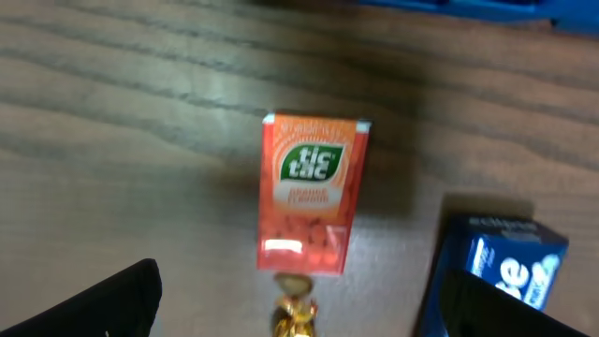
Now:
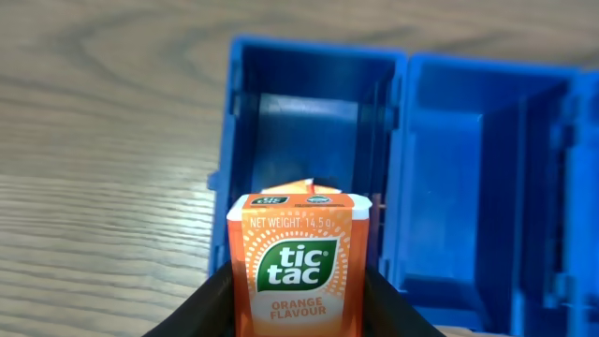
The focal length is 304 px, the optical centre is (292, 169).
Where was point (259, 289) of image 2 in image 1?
moved
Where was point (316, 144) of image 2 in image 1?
out of view
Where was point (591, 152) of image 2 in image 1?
out of view
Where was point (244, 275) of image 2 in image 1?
moved
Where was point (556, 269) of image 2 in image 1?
out of view
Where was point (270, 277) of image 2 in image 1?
moved
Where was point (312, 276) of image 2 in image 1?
moved
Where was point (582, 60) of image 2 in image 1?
out of view
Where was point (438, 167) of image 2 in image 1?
out of view
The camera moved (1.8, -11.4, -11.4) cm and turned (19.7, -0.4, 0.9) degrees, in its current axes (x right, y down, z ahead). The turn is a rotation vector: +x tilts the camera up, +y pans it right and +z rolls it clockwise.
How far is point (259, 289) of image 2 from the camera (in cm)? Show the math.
Same point in image 1: it moved, so can't triangulate
Depth ≈ 7.8 cm
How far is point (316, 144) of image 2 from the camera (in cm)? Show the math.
Same point in image 1: out of view, so can't triangulate
Depth ≈ 24.3 cm
